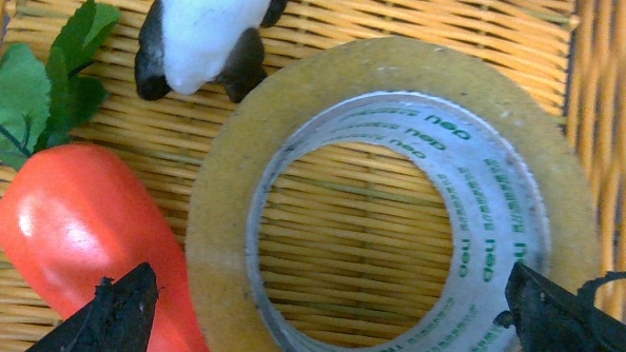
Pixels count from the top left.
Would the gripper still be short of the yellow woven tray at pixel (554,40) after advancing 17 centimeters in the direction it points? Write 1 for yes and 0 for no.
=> 0
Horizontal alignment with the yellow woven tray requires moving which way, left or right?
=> right
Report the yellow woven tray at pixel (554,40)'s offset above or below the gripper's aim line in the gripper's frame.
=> 3.9 centimeters up
